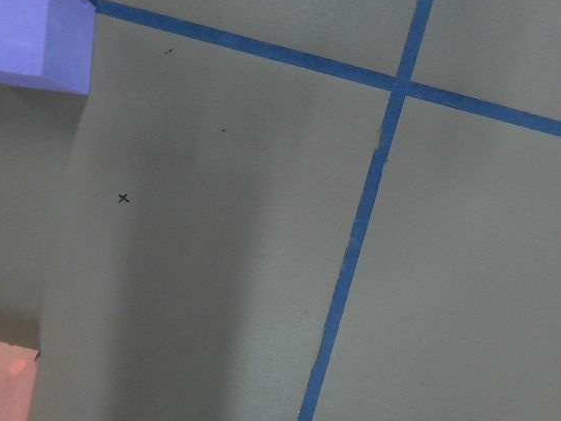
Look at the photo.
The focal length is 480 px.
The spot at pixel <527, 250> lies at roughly 0.329 meters from the camera.
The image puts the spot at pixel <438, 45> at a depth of 0.324 meters.
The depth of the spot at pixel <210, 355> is 0.344 meters.
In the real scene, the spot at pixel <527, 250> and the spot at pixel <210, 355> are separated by 0.237 meters, point to point.
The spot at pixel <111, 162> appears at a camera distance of 0.339 meters.
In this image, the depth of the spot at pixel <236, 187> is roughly 0.336 meters.
